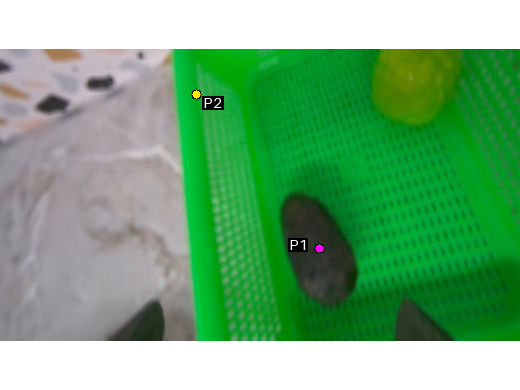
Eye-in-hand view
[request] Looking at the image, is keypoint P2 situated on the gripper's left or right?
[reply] Left
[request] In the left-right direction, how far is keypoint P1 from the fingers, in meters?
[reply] Right: 0.033 metres
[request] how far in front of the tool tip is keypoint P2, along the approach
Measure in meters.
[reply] 0.180 metres
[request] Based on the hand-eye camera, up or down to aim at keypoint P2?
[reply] Up
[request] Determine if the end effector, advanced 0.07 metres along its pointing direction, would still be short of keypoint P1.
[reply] Yes
